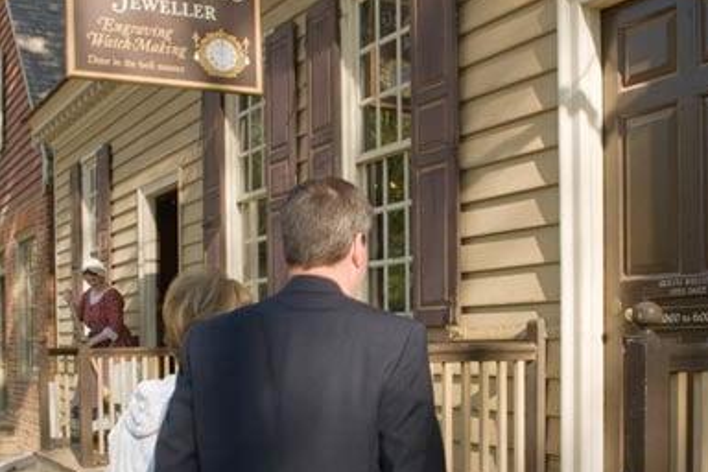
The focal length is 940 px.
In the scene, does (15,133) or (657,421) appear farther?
(15,133)

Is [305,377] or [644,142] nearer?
[305,377]

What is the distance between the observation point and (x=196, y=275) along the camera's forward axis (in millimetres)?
2500

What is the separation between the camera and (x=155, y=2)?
5.89 meters

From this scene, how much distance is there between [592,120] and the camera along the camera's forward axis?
4.14 m

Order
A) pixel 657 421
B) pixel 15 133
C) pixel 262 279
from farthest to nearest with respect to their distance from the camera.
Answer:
pixel 15 133, pixel 262 279, pixel 657 421

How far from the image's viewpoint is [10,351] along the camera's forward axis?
45.2ft

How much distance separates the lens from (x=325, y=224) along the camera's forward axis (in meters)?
1.95

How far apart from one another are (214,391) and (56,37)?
1307 cm

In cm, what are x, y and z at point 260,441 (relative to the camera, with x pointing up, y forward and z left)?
(-40, 183, 18)

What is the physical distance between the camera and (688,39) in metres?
3.81

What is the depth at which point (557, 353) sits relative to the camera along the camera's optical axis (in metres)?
4.23

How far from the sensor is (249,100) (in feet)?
23.2

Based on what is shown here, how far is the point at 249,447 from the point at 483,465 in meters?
2.30

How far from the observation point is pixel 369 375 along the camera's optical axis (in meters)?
1.83

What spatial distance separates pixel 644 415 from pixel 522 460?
1.74 m

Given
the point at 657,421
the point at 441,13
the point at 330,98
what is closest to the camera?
the point at 657,421

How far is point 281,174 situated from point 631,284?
9.45 ft

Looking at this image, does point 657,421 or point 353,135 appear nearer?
point 657,421

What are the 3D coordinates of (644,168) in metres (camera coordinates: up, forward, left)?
(0.27, 3.96, -1.18)

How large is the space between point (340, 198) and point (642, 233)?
2.33 m

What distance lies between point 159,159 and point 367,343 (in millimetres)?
6980

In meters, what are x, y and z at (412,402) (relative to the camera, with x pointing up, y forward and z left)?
(-0.32, 1.84, -0.11)
